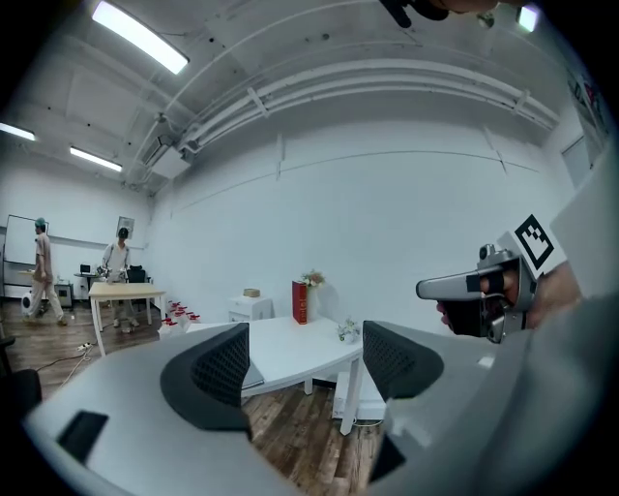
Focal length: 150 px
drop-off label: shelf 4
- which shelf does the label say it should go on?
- shelf 4
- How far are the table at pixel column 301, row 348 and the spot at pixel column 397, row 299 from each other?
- 83.0 centimetres
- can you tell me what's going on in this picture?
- it's a fisheye view past two dark gripper fingers into a white-walled room with tables, a few items on them, two people off to the left and a hand holding another gripper device on the right.
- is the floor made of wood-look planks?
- yes, the floor has a brown wood-plank look.
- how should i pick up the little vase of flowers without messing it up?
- grip it gently around the vase and keep it upright so the flowers don't get crushed or tip out.
